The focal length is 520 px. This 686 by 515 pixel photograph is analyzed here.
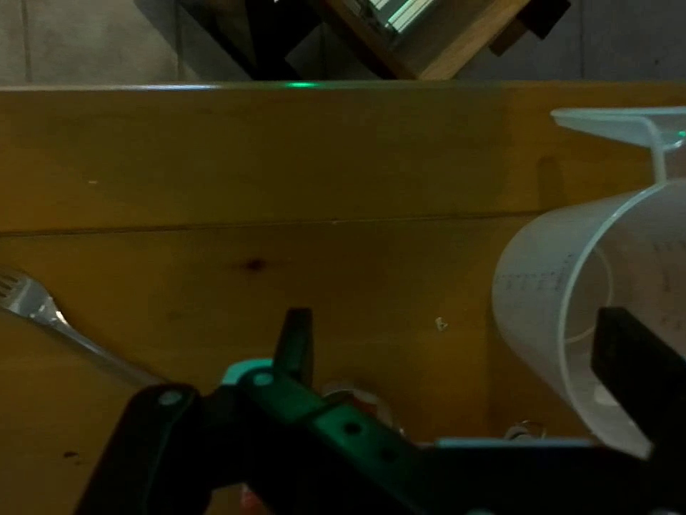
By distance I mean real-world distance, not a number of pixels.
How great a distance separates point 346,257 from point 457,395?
0.116m

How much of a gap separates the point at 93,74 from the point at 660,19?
1341mm

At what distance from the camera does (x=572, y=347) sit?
340 millimetres

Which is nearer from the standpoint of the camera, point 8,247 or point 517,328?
point 517,328

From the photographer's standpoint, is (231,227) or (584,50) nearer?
(231,227)

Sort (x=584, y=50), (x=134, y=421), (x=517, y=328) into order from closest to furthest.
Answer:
(x=134, y=421), (x=517, y=328), (x=584, y=50)

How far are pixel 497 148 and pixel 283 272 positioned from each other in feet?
0.520

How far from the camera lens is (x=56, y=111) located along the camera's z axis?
1.004ft

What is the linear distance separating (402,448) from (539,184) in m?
0.290

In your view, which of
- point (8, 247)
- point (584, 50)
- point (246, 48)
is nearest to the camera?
point (8, 247)

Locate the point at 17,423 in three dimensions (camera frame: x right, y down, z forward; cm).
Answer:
(-19.0, 9.7, 31.2)

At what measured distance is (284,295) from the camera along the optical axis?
32.6 cm

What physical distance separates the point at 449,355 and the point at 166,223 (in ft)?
0.639

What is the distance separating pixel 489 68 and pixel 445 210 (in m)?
1.044

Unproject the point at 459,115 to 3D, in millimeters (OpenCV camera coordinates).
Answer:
(74, -90, 332)

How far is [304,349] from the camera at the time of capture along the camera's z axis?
0.434 ft

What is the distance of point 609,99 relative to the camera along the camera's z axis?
343mm

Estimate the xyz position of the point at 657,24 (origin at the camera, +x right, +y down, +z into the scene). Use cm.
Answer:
(78.0, -57.8, 128.7)

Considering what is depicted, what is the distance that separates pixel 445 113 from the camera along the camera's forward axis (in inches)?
13.03

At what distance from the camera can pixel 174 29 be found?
114.0 cm

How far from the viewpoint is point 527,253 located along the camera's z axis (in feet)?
0.945

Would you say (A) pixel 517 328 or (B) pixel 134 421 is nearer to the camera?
(B) pixel 134 421

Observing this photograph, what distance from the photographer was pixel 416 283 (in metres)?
0.334
